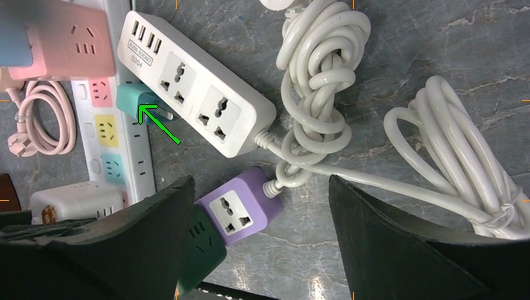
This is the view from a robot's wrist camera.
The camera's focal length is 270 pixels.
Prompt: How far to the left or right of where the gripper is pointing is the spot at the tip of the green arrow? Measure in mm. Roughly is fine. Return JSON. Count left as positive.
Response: {"left_mm": 107}

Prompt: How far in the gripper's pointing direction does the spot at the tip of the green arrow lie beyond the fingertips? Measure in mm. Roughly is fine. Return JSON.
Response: {"estimate_mm": 99}

